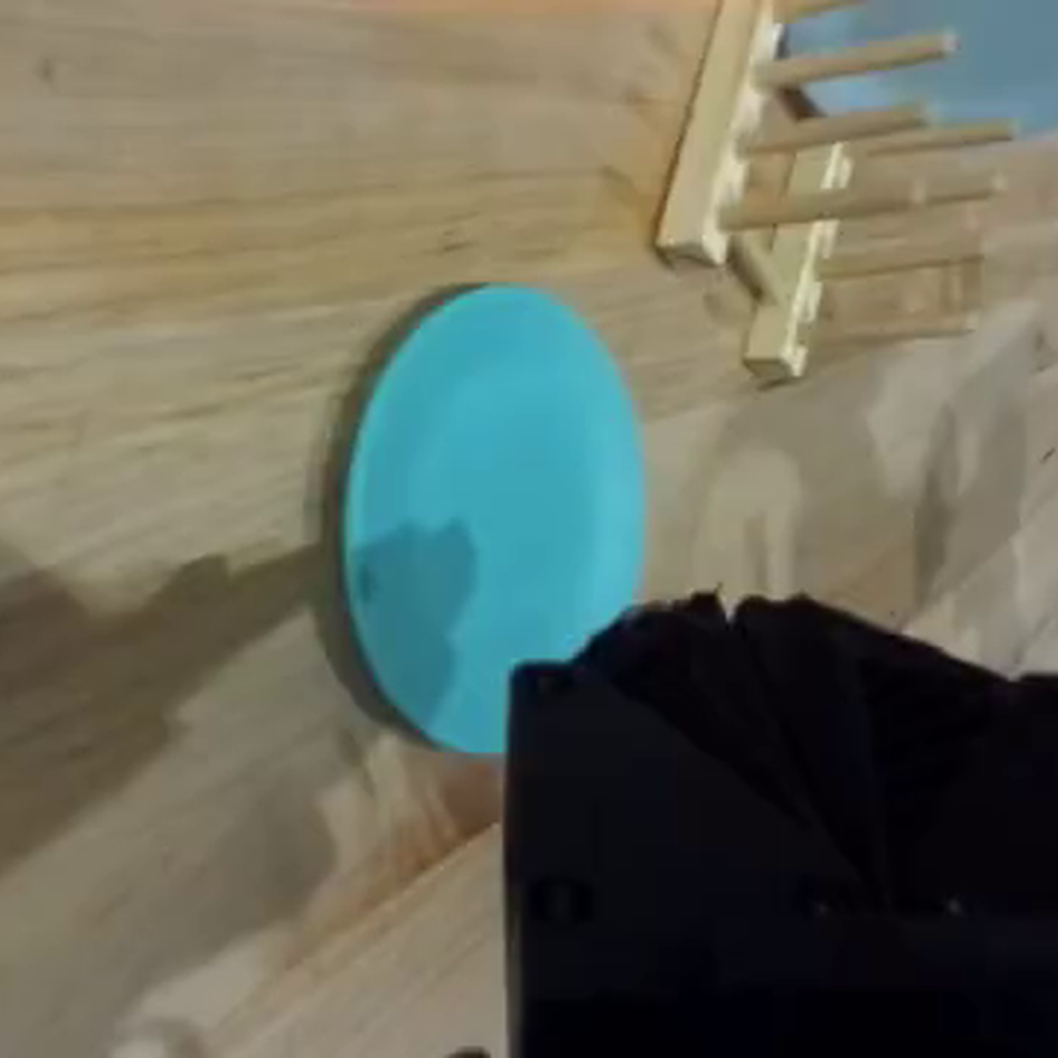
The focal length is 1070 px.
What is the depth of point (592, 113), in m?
0.291
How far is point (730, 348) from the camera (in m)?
0.360
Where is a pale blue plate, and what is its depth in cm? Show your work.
Location: (495, 515)
Endpoints: (492, 289), (492, 750)
Size in the image = 750 − 289 = 461 px
Actual size ≈ 11.2 cm
Depth = focal length × actual size ÷ size in the image = 1070 × 11.2 ÷ 461 = 26.0 cm
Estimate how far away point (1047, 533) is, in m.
0.718
